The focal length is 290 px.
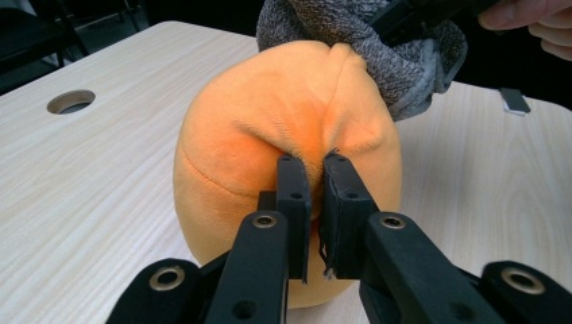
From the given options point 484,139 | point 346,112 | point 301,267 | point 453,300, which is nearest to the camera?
point 453,300

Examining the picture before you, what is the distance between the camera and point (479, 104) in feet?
1.091

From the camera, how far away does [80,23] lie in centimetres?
204.6

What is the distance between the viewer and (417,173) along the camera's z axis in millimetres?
257

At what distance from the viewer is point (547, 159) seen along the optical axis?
27.0cm

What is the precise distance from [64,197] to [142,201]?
0.066 meters

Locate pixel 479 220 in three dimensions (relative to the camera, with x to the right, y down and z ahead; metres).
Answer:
(0.148, 0.045, 0.223)

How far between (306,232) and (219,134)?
0.049 metres

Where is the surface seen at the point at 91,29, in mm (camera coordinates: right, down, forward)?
(-1416, -967, 2109)

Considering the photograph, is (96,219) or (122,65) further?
(122,65)

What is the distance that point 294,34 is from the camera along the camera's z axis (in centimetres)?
17.5

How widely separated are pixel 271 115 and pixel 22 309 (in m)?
0.202

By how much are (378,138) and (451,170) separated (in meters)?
0.181

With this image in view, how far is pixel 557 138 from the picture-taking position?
291 mm

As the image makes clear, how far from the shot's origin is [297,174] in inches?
3.59

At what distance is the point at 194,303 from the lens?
0.186 ft

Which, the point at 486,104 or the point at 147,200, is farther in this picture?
the point at 486,104
